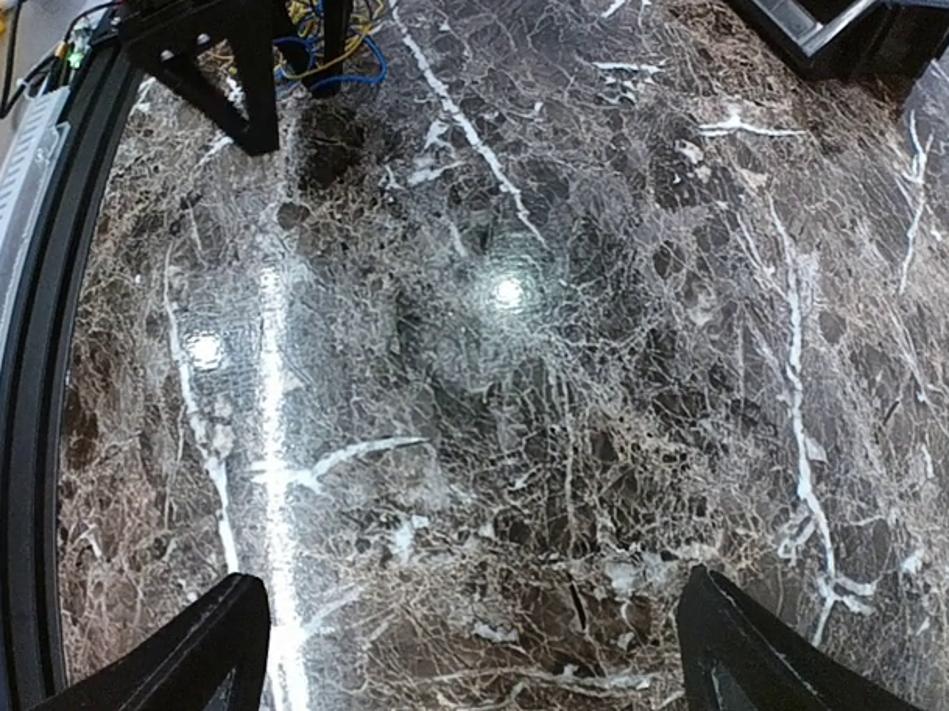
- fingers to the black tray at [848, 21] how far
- 0.332 m
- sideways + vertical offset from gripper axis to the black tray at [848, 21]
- right by 0.210 m / up by 0.157 m
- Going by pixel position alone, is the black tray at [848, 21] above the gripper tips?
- yes
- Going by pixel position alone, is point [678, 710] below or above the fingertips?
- below
